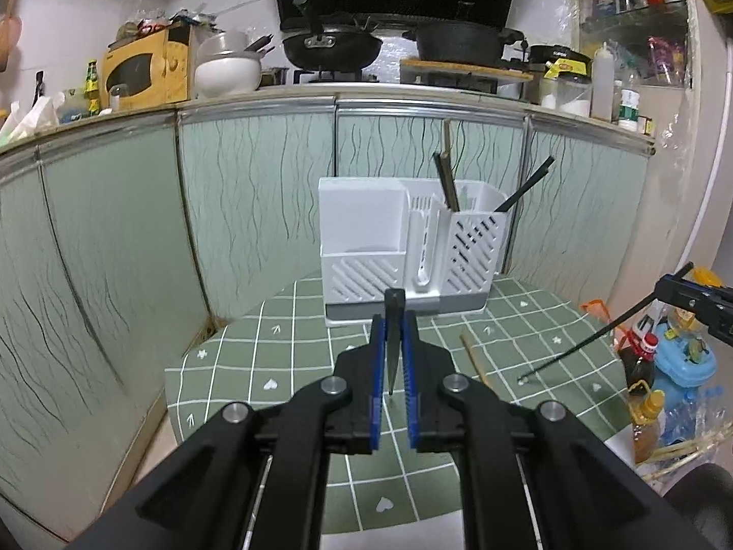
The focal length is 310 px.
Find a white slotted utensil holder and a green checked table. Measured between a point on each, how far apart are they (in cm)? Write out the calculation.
White slotted utensil holder: pixel (411, 248), depth: about 38.9 cm
Green checked table: pixel (299, 350), depth: about 36.7 cm
Offset in the image plane: about 19.0 cm
Depth offset = 38.9 - 36.7 = 2.2 cm
Distance = sqrt(offset in the image plane^2 + depth offset^2) = sqrt(19.0^2 + 2.2^2) = 19.1 cm
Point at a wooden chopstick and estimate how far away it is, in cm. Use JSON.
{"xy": [474, 359], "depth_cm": 36.3}
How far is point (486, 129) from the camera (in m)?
0.66
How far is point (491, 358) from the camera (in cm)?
36.8
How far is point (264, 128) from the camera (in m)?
0.67
